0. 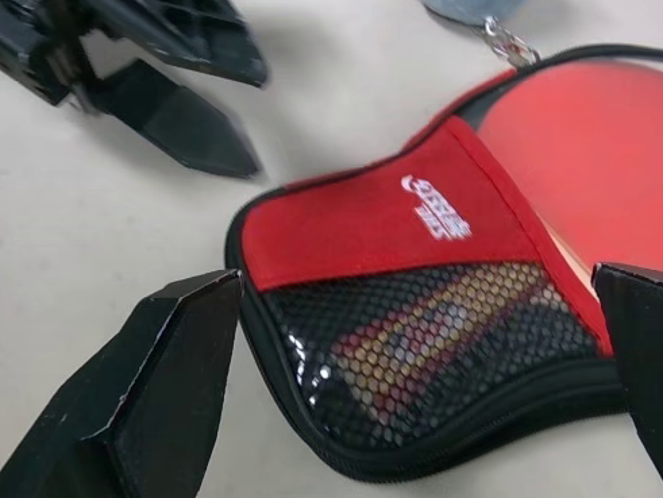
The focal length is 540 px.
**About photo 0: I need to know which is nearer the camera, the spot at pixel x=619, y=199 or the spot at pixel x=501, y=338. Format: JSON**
{"result": "spot at pixel x=501, y=338"}

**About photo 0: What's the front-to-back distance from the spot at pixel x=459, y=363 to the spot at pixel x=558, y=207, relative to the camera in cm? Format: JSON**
{"result_cm": 4.9}

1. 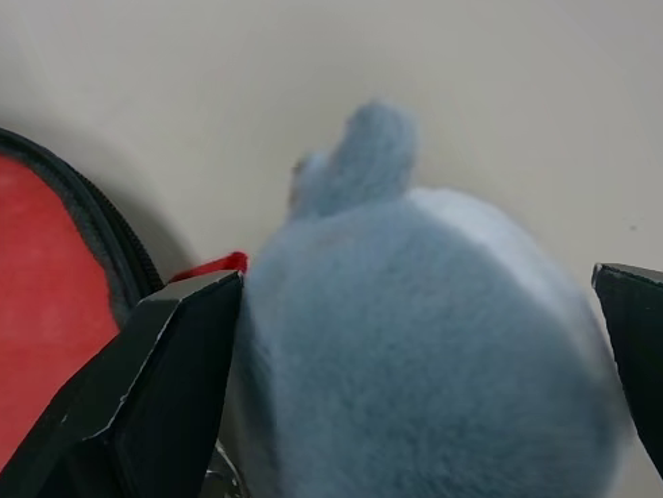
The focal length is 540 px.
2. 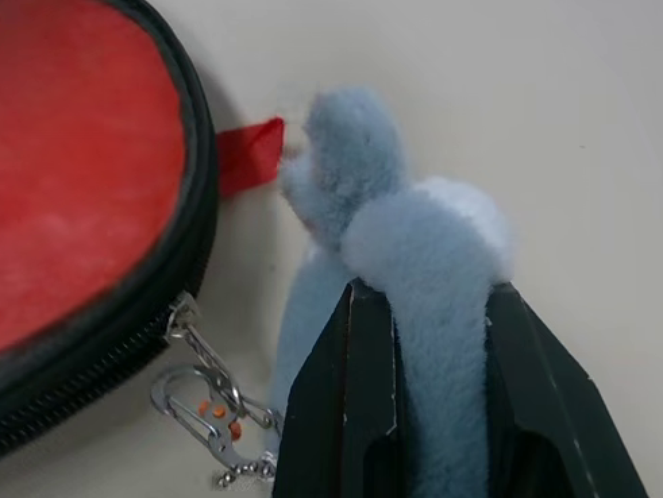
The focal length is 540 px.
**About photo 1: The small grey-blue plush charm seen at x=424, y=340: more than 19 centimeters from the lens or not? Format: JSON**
{"result": false}

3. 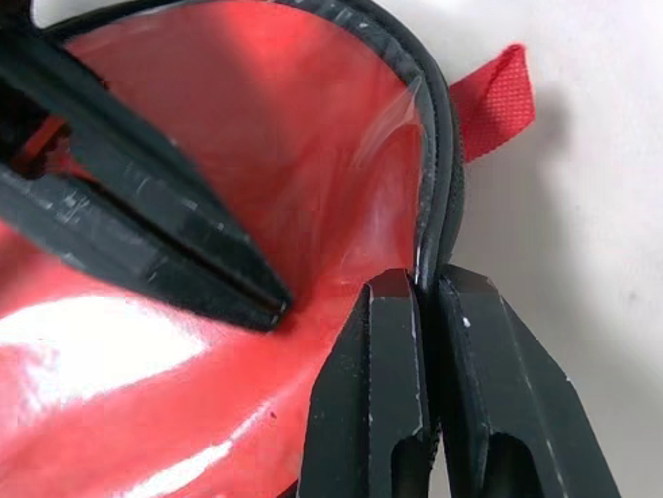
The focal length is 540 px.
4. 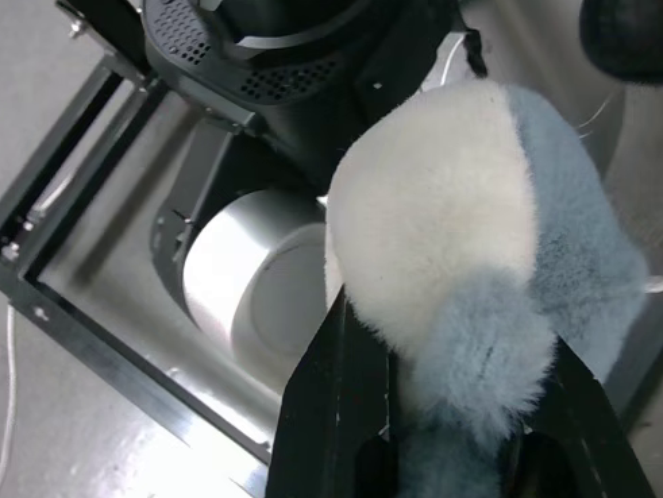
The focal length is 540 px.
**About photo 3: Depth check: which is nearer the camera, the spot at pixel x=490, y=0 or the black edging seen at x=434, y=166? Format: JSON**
{"result": "black edging seen at x=434, y=166"}

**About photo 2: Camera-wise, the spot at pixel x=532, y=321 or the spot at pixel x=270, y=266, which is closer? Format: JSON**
{"result": "spot at pixel x=532, y=321"}

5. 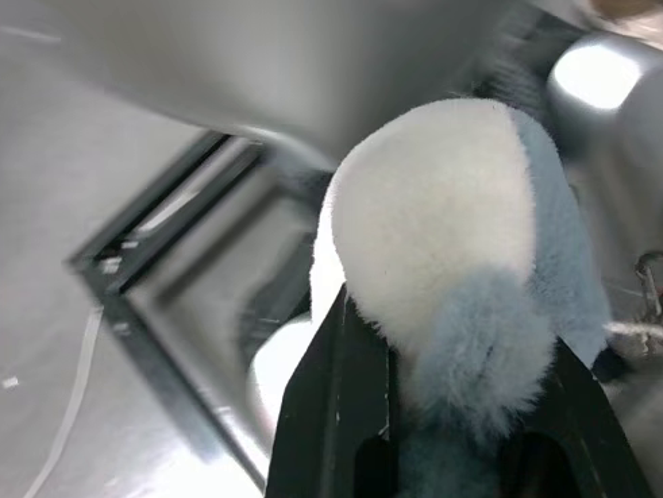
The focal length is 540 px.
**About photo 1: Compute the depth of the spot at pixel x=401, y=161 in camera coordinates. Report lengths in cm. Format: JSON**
{"result_cm": 9.1}

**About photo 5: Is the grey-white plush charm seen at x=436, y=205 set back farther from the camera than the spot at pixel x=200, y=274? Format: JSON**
{"result": false}

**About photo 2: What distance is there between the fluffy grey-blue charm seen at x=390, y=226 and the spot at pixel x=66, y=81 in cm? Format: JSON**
{"result_cm": 12.7}

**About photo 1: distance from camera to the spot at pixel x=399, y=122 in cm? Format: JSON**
{"result_cm": 9.1}

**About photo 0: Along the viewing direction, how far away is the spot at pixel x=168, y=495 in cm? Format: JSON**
{"result_cm": 7.0}

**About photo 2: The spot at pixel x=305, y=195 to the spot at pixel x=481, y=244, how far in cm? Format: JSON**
{"result_cm": 3.4}

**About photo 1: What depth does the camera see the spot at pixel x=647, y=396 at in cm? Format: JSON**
{"result_cm": 8.1}

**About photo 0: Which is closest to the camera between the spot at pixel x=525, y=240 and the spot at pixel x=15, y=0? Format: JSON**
{"result": "spot at pixel x=15, y=0"}

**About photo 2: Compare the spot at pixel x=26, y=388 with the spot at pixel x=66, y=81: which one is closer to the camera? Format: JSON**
{"result": "spot at pixel x=26, y=388"}

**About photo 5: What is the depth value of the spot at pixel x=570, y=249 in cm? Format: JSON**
{"result_cm": 8.2}

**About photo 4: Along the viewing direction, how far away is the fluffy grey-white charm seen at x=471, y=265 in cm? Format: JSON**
{"result_cm": 6.9}

